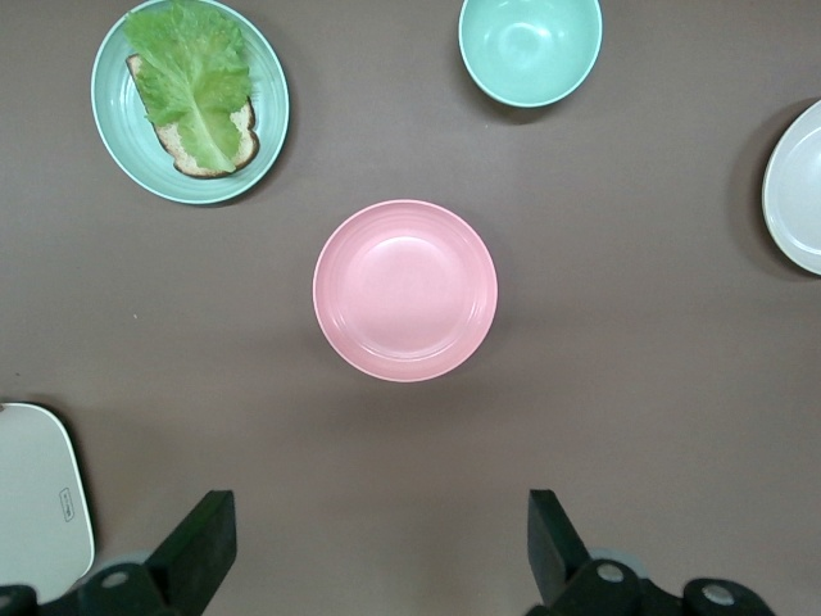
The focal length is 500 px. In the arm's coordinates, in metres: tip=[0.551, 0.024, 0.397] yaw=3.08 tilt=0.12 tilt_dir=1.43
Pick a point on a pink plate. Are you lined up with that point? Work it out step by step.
Pink plate: pixel (406, 275)
Spot straight below the gripper: (408, 294)
Error right in the picture ≈ -0.001 m
Error up in the picture ≈ 0.022 m
Picture right, in the arm's axes = (cos(yaw), sin(yaw)) = (cos(3.08), sin(3.08)) = (-0.998, 0.062)
Picture up, in the arm's axes = (-sin(yaw), cos(yaw)) = (-0.062, -0.998)
Move = error right × picture right + error up × picture up = -0.001 × (-0.998, 0.062) + 0.022 × (-0.062, -0.998) = (0.000, -0.022) m
Target = tip + move = (0.551, 0.024) + (0.000, -0.022) = (0.551, 0.002) m
Distance to move = √(0.000² + (-0.022)²) = 0.022 m
Lined up (within 0.02 m)? 0.022 ≥ 0.02, so no
